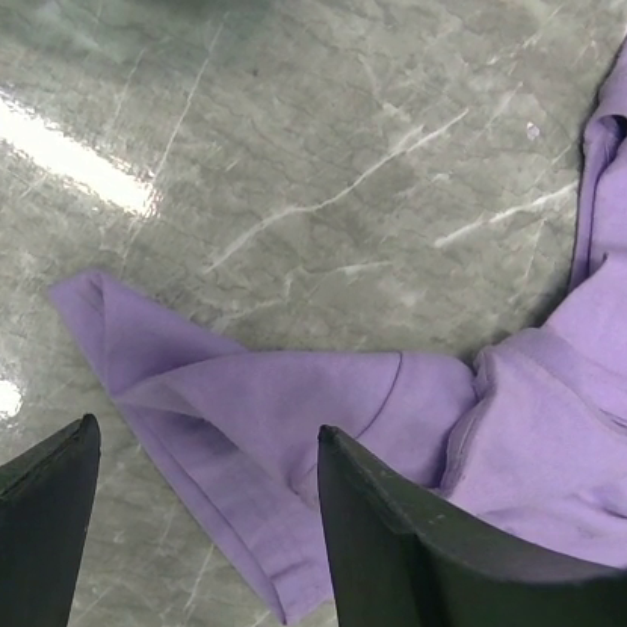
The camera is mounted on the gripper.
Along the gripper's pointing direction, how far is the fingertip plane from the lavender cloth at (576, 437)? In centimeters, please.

around 5.0 centimeters

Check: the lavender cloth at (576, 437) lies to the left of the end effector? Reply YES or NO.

NO

